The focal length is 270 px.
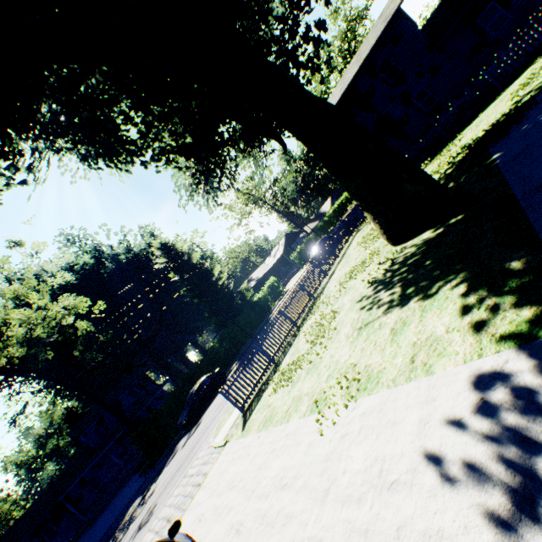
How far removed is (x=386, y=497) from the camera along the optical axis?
3018 millimetres

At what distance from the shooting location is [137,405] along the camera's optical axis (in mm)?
39062

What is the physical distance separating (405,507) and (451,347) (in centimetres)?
208

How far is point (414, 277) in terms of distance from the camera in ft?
21.5

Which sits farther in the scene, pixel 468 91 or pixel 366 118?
pixel 366 118

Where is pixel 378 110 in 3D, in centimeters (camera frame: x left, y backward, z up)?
(-865, -2188, 1295)

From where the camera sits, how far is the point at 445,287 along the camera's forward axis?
5078 millimetres

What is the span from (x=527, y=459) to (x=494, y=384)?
0.82 m

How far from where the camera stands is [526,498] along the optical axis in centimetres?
206

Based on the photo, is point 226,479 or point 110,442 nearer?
point 226,479

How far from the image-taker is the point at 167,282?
49969mm

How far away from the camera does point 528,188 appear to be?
5160 millimetres

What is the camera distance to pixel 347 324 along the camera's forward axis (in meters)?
8.02

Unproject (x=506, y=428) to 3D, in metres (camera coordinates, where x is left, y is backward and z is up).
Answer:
(-2.18, -2.52, -1.47)

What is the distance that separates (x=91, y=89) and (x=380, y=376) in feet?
43.7

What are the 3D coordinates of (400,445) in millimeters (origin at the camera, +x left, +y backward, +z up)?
(-1613, -3363, -2160)

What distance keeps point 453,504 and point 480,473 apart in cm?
37

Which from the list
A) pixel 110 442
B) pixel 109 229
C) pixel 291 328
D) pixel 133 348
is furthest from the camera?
pixel 133 348

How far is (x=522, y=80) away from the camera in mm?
11727

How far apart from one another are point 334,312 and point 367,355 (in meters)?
4.16

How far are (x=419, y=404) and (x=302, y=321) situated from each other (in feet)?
33.0

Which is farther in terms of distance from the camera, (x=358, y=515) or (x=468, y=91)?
(x=468, y=91)

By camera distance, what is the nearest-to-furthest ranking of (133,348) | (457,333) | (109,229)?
(457,333) < (109,229) < (133,348)
